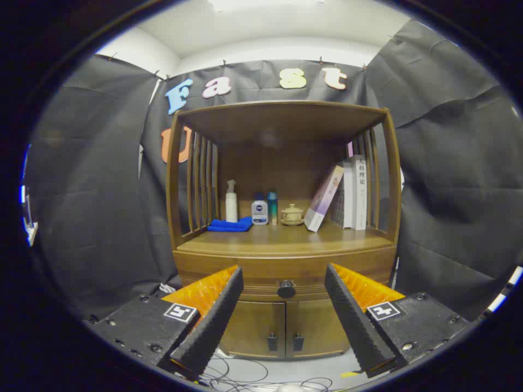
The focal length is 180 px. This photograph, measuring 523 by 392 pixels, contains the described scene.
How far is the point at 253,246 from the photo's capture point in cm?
40.6

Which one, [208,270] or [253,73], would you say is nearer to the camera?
[208,270]

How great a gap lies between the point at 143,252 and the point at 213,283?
122.5 centimetres

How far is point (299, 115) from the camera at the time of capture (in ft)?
1.362

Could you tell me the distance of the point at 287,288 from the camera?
0.292 m

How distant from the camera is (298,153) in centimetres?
67.4

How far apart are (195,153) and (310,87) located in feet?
3.591

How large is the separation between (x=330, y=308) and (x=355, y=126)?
23.66 inches

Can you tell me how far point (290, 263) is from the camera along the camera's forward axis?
33.8 centimetres

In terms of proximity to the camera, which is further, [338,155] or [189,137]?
[189,137]

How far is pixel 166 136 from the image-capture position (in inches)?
41.04

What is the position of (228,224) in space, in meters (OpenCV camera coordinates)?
(-0.112, 0.109, 0.567)

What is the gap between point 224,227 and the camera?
22.25 inches

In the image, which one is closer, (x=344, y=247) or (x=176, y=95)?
(x=344, y=247)

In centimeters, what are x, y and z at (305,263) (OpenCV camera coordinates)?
(8.8, 16.2, 33.4)

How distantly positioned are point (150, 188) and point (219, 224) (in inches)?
32.15

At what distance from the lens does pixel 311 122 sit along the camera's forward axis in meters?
0.451
